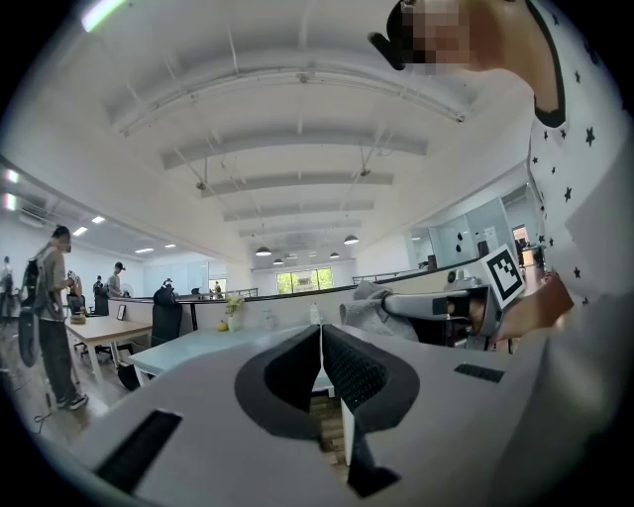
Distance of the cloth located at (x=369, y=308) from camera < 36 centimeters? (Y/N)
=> Y
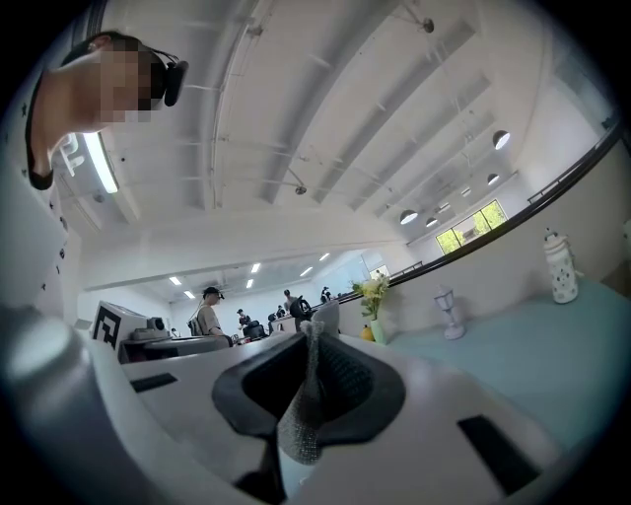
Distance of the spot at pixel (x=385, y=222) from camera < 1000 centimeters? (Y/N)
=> Y
